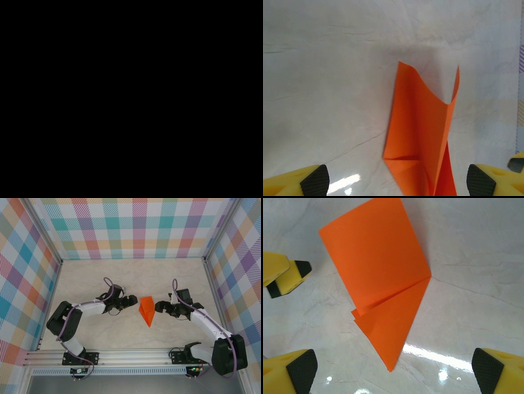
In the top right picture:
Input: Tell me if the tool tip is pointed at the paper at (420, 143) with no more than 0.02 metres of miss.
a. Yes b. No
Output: b. No
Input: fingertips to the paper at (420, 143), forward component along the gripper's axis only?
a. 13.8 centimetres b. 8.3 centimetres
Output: b. 8.3 centimetres
